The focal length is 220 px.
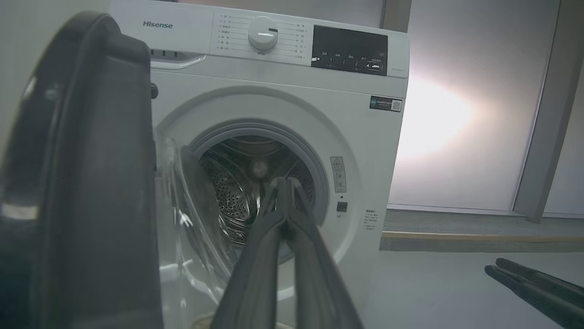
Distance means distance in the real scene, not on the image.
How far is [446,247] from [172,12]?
5.171ft

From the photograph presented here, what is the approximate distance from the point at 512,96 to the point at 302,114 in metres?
1.490

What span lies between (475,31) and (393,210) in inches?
43.62

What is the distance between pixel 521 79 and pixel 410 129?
67.1cm

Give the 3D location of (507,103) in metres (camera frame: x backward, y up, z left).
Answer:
(-1.224, 0.326, -1.249)

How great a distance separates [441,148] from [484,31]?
25.87 inches

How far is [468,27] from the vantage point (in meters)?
1.118

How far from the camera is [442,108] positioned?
1.209 m

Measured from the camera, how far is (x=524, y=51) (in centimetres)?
115.3

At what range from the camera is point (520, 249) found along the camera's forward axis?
1.165 meters

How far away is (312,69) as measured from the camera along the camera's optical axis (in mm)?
423

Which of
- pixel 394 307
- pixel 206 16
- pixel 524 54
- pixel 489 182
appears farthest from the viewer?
pixel 489 182

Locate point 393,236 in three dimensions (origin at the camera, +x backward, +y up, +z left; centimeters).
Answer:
(-116.5, -40.0, -54.8)

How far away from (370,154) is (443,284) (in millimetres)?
873

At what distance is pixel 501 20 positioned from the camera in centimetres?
112.8

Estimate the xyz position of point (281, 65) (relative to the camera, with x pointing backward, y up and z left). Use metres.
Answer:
(-0.417, 0.177, 0.014)

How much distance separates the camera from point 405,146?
138.7 centimetres

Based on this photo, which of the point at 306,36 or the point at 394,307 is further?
the point at 394,307

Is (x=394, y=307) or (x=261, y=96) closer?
(x=261, y=96)

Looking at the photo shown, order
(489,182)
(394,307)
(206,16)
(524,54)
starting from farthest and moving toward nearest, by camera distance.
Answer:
(489,182), (524,54), (394,307), (206,16)

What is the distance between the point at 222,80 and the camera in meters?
0.410

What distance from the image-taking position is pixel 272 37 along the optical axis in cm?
40.8

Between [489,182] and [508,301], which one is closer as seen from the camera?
[508,301]
